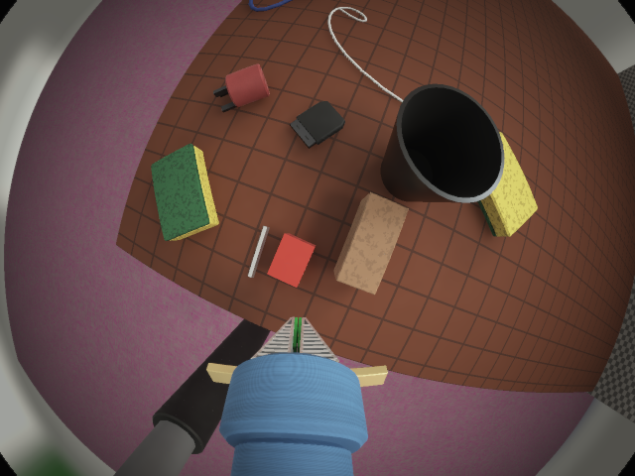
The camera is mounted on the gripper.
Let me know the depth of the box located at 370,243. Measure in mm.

Roughly 173 millimetres.

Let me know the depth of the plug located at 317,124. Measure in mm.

Roughly 212 millimetres.

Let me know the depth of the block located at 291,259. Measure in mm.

Roughly 199 millimetres.

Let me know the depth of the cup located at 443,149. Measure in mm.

Roughly 185 millimetres.

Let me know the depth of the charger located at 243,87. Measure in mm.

Roughly 189 millimetres.

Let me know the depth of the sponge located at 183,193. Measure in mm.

Roughly 200 millimetres.

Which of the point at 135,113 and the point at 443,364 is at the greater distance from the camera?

Farther: the point at 135,113

